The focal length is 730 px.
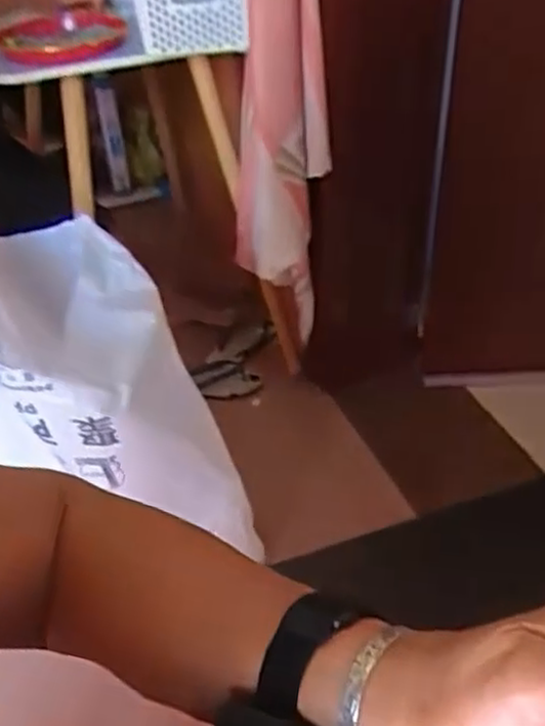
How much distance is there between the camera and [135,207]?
219.3 cm

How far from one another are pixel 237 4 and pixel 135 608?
1092mm

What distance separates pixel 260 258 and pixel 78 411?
21.69 inches

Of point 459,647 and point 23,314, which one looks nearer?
point 459,647

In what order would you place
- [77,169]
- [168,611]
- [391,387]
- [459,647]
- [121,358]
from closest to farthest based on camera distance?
1. [459,647]
2. [168,611]
3. [121,358]
4. [77,169]
5. [391,387]

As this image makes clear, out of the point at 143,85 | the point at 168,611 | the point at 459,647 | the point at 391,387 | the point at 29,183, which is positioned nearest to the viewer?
the point at 459,647

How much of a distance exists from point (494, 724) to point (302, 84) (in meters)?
1.202

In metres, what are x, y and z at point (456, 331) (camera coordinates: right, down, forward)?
(0.436, -0.074, 1.729)

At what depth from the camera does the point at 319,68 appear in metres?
1.241

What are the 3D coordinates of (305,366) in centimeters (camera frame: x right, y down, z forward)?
(8.6, 1.0, 188.9)

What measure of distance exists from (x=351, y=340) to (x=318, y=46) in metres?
0.762

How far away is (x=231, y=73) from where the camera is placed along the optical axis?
4.218 ft

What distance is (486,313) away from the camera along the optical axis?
1679 mm

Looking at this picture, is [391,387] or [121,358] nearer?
[121,358]

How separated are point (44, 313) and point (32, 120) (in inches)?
34.53

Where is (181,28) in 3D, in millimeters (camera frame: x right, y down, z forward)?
(-142, -523, 1195)

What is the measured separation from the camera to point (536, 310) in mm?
1618

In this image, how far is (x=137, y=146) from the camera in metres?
2.509

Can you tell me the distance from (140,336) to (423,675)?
868 mm

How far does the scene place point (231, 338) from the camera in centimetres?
181.6

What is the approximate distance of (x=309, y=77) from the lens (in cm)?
124.4

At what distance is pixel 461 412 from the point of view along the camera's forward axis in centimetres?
172.8
